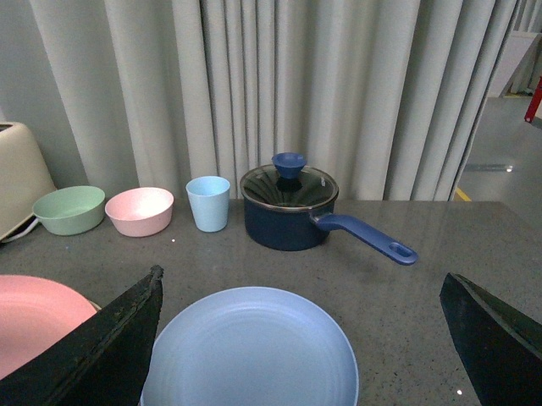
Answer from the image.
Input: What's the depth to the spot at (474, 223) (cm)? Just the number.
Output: 65.9
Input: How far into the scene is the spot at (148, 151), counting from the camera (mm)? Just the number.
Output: 659
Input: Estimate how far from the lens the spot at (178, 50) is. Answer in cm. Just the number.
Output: 56.7
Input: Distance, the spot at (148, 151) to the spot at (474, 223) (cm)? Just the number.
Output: 65.6
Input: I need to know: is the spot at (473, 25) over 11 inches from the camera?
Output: Yep
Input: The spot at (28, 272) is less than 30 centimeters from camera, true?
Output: Nope
